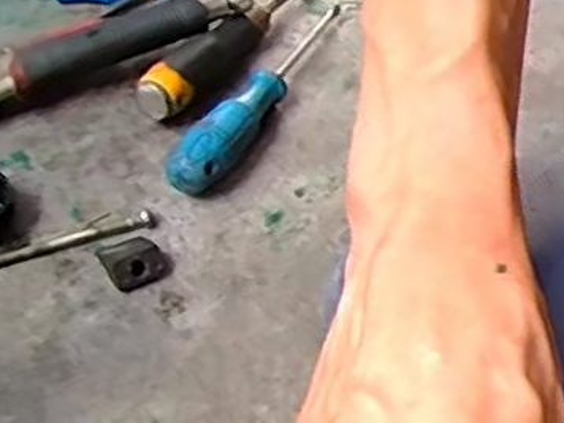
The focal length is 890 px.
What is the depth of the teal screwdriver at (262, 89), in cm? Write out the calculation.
Opposite edges: (167, 180), (340, 7)
Physical size parallel to the image plane: about 14.1 cm
Apparent size = sqrt((340 - 167)^2 + (180 - 7)^2) = 245 px
Distance = focal length * physical size / apparent size = 890 * 14.1 / 245 = 51.2 cm
